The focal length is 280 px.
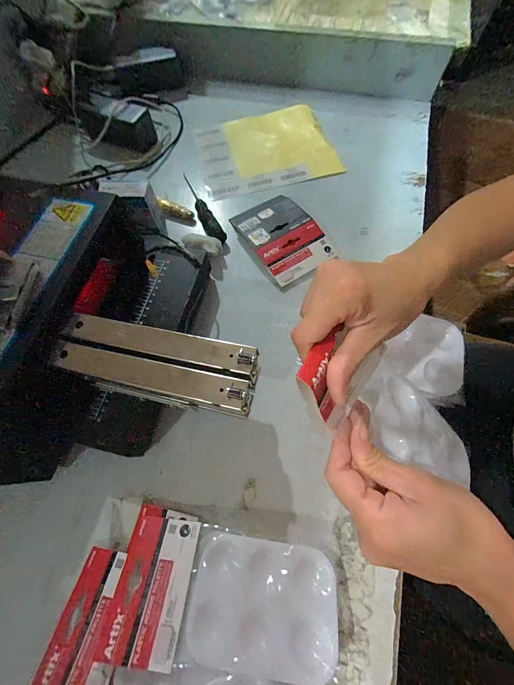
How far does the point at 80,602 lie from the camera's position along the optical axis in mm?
250

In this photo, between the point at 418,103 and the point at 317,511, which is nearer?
the point at 317,511

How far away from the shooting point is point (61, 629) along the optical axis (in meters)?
0.239

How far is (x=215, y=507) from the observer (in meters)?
0.288

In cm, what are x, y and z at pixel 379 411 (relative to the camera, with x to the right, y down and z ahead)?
(9.4, 5.3, 21.2)

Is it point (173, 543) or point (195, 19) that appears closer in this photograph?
point (173, 543)

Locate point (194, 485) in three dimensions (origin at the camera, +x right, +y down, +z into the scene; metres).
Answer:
(-0.068, 0.157, 0.300)

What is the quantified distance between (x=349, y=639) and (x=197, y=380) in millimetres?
276

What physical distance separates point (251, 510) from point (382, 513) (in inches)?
6.84

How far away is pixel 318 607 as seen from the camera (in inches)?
9.31

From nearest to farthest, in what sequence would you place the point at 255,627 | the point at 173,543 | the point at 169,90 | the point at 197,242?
the point at 255,627
the point at 173,543
the point at 197,242
the point at 169,90

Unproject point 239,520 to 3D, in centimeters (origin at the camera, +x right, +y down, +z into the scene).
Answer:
(-1.8, 18.3, 28.2)

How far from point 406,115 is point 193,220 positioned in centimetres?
46.8

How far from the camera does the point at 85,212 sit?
0.978 ft

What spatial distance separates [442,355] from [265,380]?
0.193m

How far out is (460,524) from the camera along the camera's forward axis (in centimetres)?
15.0

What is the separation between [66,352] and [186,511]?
19.8 centimetres

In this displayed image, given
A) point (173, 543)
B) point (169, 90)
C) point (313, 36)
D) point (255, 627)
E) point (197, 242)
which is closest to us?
point (255, 627)

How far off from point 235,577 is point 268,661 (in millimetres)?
59

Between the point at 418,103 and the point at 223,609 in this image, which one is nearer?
the point at 223,609

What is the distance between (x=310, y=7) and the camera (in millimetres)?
553

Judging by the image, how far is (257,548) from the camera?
0.264m

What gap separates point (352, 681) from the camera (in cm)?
23.8
